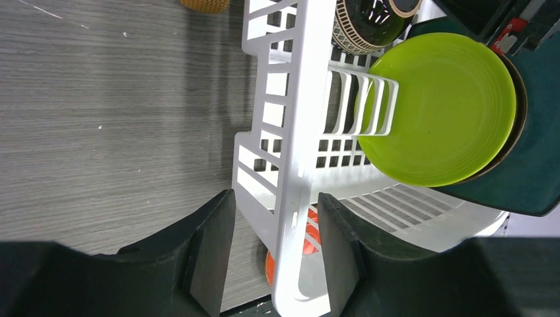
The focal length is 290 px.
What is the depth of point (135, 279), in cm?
4.8
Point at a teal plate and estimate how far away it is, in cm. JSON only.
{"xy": [535, 172], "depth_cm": 26.8}
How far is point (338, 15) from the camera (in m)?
0.262
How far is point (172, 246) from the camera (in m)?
0.073
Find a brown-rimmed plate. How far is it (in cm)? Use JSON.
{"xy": [520, 112], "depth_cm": 25.5}
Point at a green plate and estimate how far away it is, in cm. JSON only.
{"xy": [436, 109], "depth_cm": 29.3}
